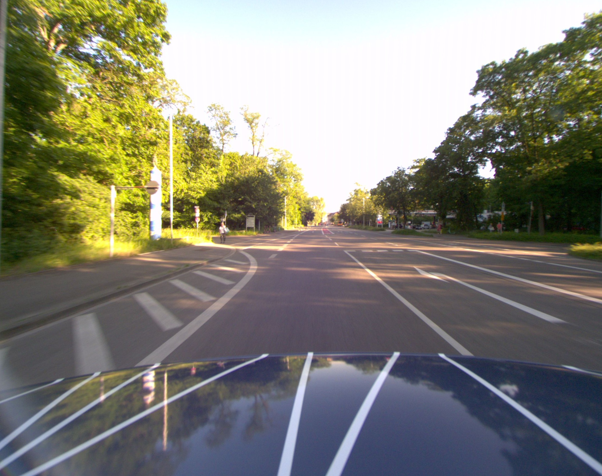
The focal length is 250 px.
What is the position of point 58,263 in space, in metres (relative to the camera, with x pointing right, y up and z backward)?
(-8.36, -0.84, -9.23)

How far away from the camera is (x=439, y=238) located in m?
27.4

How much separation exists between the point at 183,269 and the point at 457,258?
1161 centimetres

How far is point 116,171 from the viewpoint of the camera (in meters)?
16.2

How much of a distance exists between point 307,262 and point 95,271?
7.38 meters

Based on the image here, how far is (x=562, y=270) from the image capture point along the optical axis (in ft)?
28.8

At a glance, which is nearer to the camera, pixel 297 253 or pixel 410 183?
pixel 297 253

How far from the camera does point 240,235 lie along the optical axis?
3255 centimetres

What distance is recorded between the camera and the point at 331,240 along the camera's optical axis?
23814 millimetres

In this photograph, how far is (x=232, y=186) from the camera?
35.9m

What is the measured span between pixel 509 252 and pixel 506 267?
793 centimetres

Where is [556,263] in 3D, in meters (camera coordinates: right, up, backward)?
(11.11, -1.10, -10.70)

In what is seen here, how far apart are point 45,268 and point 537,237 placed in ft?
118

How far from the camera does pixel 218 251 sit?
15599 millimetres

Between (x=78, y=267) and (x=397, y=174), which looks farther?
(x=397, y=174)

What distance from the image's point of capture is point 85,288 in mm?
6941

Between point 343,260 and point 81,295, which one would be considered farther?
point 343,260

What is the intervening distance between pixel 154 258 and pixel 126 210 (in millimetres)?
8930

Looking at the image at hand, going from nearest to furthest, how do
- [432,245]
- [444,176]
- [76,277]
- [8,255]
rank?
1. [76,277]
2. [8,255]
3. [432,245]
4. [444,176]

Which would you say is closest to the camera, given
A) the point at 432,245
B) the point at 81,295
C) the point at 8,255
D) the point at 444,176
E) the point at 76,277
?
the point at 81,295

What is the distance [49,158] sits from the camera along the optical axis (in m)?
9.42

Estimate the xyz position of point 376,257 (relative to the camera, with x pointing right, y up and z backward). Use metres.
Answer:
(3.64, -0.91, -12.09)

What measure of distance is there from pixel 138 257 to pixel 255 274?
639cm
